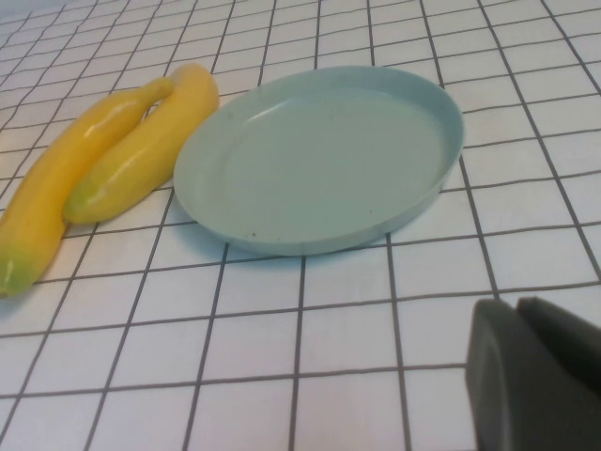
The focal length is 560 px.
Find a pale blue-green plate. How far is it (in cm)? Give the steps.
Position in the image: (315, 163)
Endpoints: (177, 193), (463, 129)
Span in the image = √((463 − 177)² + (193 − 129)²) = 293 px
Real span ≈ 18.3 cm
Depth = focal length × real span ÷ span in the image = 560 × 18.3 ÷ 293 = 35.0 cm
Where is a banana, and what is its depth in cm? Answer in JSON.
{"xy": [138, 164], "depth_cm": 37.6}
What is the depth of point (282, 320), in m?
0.291
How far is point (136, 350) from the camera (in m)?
0.295
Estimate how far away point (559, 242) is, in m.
0.293
